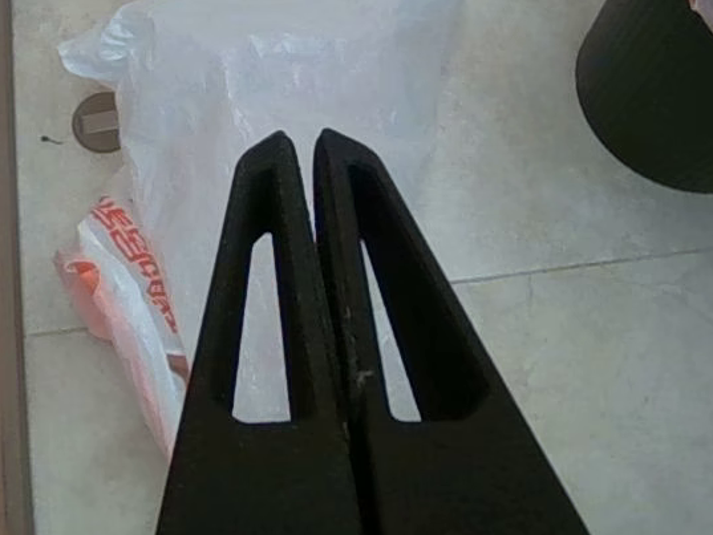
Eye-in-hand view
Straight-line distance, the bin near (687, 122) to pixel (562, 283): 15.8 centimetres.
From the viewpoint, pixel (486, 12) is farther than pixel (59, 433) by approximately 17.3 centimetres.
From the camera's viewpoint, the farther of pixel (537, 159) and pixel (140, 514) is pixel (537, 159).
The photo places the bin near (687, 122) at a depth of 67.5 centimetres.
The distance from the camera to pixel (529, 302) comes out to 73.9 centimetres.
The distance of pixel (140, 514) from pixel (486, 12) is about 53.7 centimetres.
